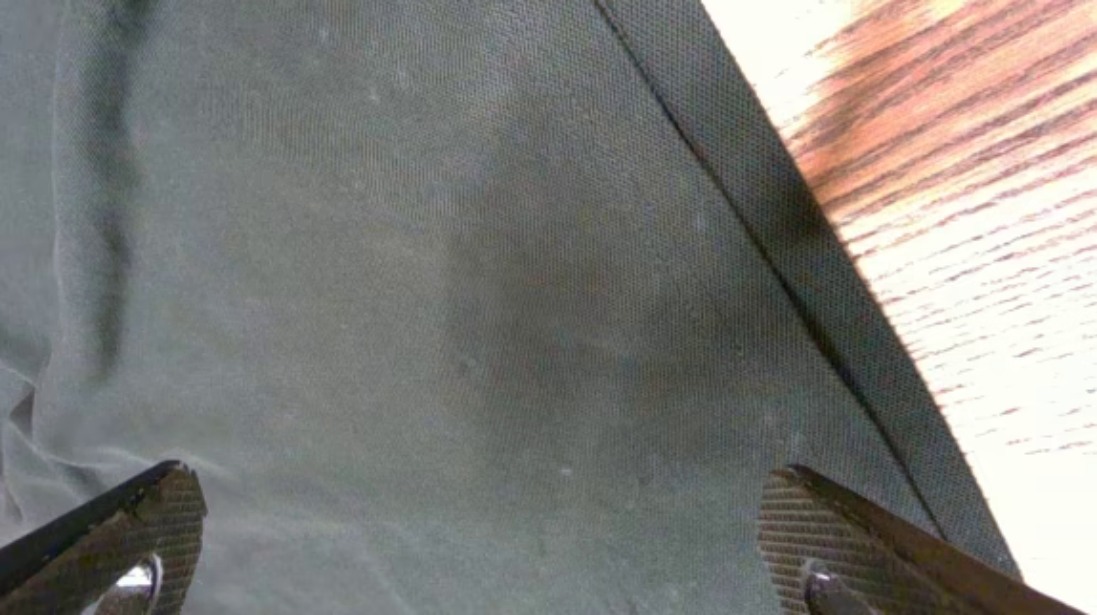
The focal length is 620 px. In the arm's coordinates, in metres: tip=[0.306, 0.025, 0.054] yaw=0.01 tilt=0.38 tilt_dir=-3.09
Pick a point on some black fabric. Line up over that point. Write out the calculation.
Black fabric: at (335, 211)
Where the gripper would land: (580, 307)
Offset right in the image ≈ -0.068 m
Offset up in the image ≈ 0.015 m
Image right, in the arm's axes = (cos(yaw), sin(yaw)) = (cos(0.01), sin(0.01)) = (1.000, 0.010)
Image up, in the arm's axes = (-sin(yaw), cos(yaw)) = (-0.010, 1.000)
Move = offset right × image right + offset up × image up = -0.068 × (1.000, 0.010) + 0.015 × (-0.010, 1.000) = (-0.068, 0.014) m
Target = tip + move = (0.306, 0.025) + (-0.068, 0.014) = (0.238, 0.039) m
Length of the move = √((-0.068)² + 0.014²) = 0.069 m
Lined up before moving (within 0.02 m)? 0.069 ≥ 0.02, so no
